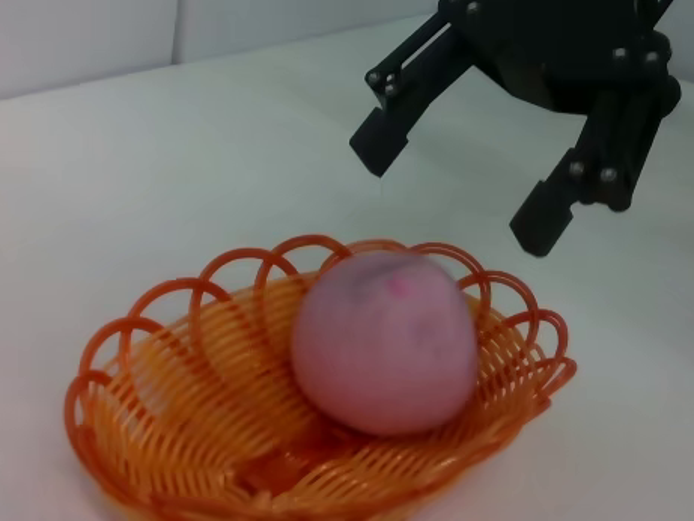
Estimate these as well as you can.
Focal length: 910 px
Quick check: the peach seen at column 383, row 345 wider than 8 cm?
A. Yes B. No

B. No

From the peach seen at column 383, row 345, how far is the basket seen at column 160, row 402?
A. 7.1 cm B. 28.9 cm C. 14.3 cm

A. 7.1 cm

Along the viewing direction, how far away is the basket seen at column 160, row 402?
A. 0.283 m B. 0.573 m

A. 0.283 m

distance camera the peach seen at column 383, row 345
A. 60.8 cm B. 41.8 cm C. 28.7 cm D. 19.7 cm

C. 28.7 cm

